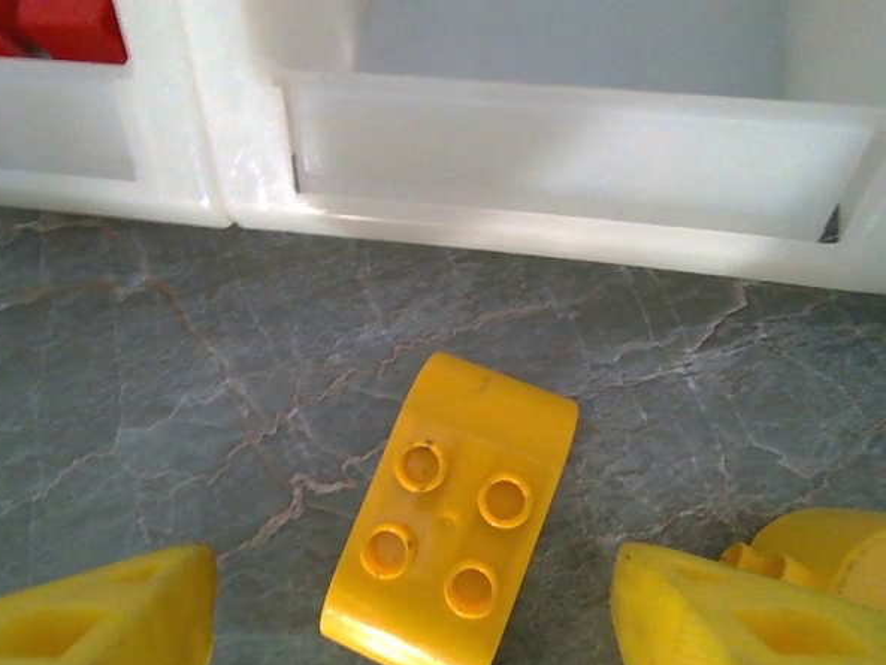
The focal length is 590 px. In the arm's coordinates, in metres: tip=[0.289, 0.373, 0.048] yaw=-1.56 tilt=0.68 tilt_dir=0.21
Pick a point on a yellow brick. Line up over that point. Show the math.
Yellow brick: at (447, 531)
Going straight down, the gripper lands at: (425, 564)
Gap right in the picture ≈ 0.004 m
Gap up in the picture ≈ 0.006 m
Picture right, in the arm's axes = (cos(yaw), sin(yaw)) = (cos(-1.56), sin(-1.56)) = (0.011, -1.000)
Picture up, in the arm's axes = (-sin(yaw), cos(yaw)) = (1.000, 0.011)
Move = gap right * picture right + gap up * picture up = 0.004 * (0.011, -1.000) + 0.006 * (1.000, 0.011) = (0.006, -0.004) m
New position = tip + move = (0.289, 0.373) + (0.006, -0.004) = (0.295, 0.369) m
Distance to move = sqrt(0.006^2 + (-0.004)^2) = 0.007 m
Lined up before the move (within 0.02 m)? 0.007 < 0.02, so yes
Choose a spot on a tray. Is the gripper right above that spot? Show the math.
Tray: at (558, 151)
Going straight down, the gripper lands at: (425, 564)
Gap right in the picture ≈ 0.026 m
Gap up in the picture ≈ 0.067 m
Picture right, in the arm's axes = (cos(yaw), sin(yaw)) = (cos(-1.56), sin(-1.56)) = (0.011, -1.000)
Picture up, in the arm's axes = (-sin(yaw), cos(yaw)) = (1.000, 0.011)
Move = gap right * picture right + gap up * picture up = 0.026 * (0.011, -1.000) + 0.067 * (1.000, 0.011) = (0.067, -0.025) m
New position = tip + move = (0.289, 0.373) + (0.067, -0.025) = (0.356, 0.348) m
Distance to move = sqrt(0.067^2 + (-0.025)^2) = 0.072 m
Lined up (within 0.02 m)? 0.072 >= 0.02, so no
